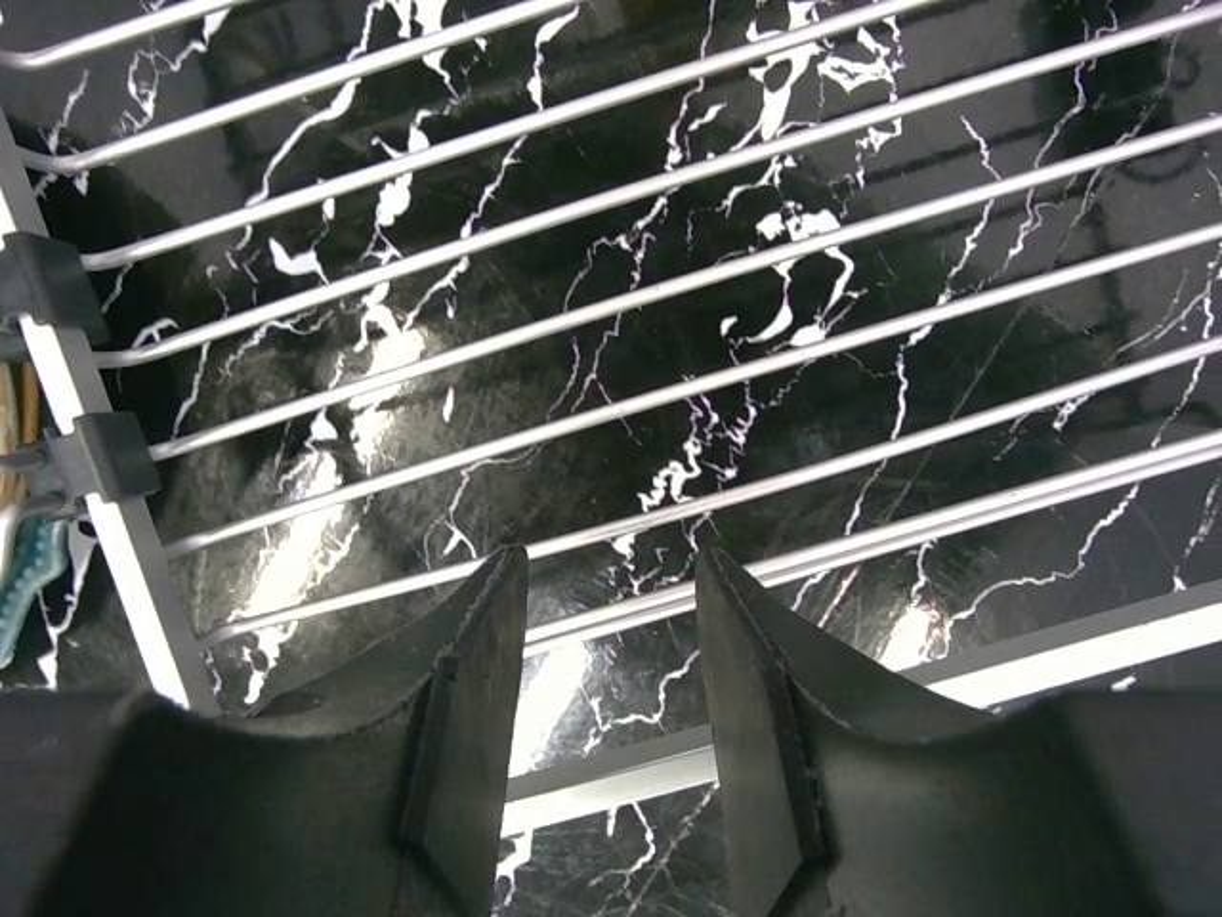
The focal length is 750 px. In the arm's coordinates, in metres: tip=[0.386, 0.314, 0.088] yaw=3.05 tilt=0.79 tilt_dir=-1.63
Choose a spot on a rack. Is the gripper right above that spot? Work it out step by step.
Rack: pixel (1186, 621)
Spot straight below the gripper: (622, 510)
Error right in the picture ~ 0.124 m
Error up in the picture ~ -0.016 m
Picture right, in the arm's axes = (cos(yaw), sin(yaw)) = (cos(3.05), sin(3.05)) = (-0.996, 0.091)
Picture up, in the arm's axes = (-sin(yaw), cos(yaw)) = (-0.091, -0.996)
Move = error right * picture right + error up * picture up = 0.124 * (-0.996, 0.091) + (-0.016) * (-0.091, -0.996) = (-0.122, 0.027) m
Goal = tip + move = (0.386, 0.314) + (-0.122, 0.027) = (0.264, 0.341) m
Distance to move = sqrt((-0.122)**2 + 0.027**2) = 0.125 m
Lined up (within 0.02 m)? 0.125 >= 0.02, so no
